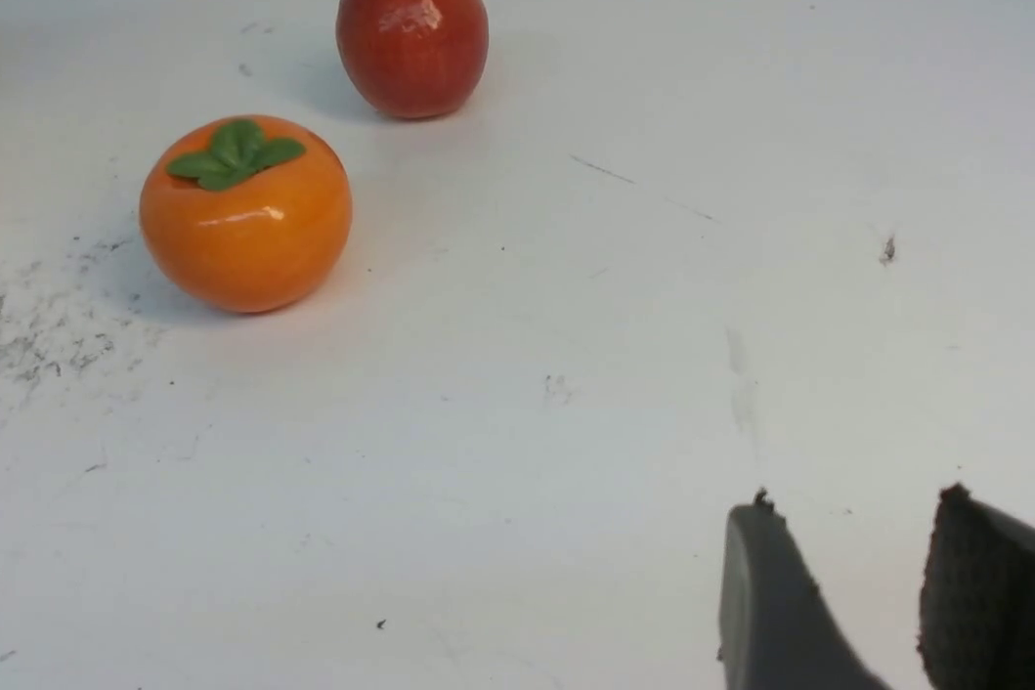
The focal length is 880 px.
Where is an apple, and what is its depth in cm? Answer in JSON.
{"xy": [412, 28], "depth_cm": 43.2}
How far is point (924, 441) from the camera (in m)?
0.285
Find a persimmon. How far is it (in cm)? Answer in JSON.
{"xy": [247, 207], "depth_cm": 33.0}
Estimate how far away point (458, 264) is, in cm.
38.1
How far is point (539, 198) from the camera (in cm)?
41.2
